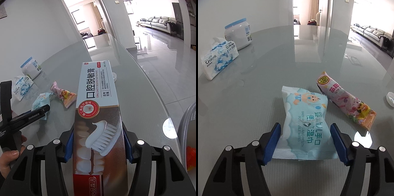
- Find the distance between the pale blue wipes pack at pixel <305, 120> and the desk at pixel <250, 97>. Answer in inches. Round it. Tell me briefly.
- 5 in
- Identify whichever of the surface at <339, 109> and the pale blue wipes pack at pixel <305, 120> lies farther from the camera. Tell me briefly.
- That would be the surface at <339, 109>.
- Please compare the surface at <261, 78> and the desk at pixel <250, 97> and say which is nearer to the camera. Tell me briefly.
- That's the desk at pixel <250, 97>.
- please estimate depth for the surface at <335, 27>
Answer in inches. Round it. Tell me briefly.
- 60 in from the camera.
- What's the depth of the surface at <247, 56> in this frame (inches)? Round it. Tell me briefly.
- That's 13 in.
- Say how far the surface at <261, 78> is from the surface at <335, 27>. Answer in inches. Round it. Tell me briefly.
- Around 83 in.
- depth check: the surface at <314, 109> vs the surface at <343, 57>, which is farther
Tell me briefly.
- The surface at <343, 57>.
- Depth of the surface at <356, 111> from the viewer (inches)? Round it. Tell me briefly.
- 5 in, roughly.
